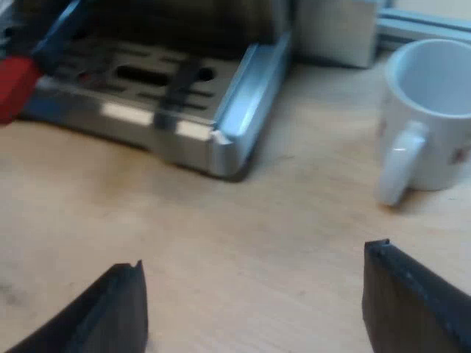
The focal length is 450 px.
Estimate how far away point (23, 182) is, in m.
0.430
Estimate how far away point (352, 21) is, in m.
0.430
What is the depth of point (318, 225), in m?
0.379
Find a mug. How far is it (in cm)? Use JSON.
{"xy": [430, 125], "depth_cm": 31.9}
